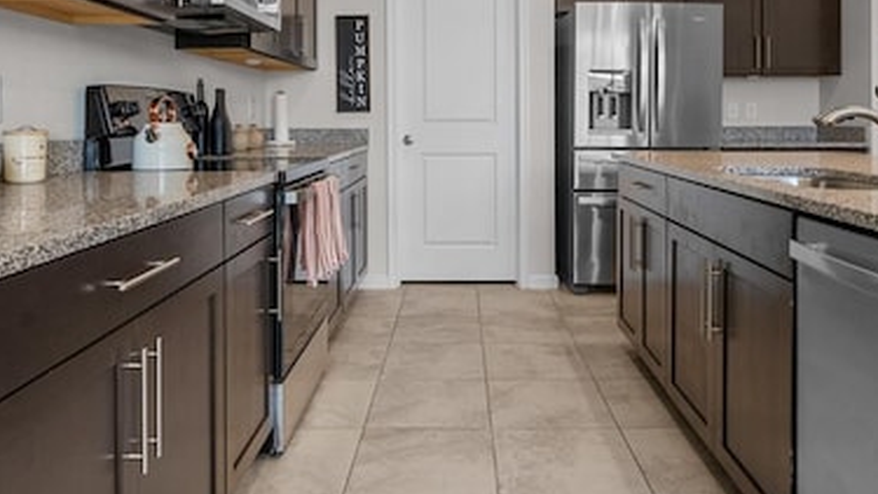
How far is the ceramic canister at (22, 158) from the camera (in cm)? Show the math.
Endpoints: (25, 126), (25, 184)
True size: about 14.3 cm
Size in the image = 184 - 126 = 58 px
Focal length: about 710 px
Distance = focal length * true size / size in the image = 710 * 14.3 / 58 = 175.1 cm
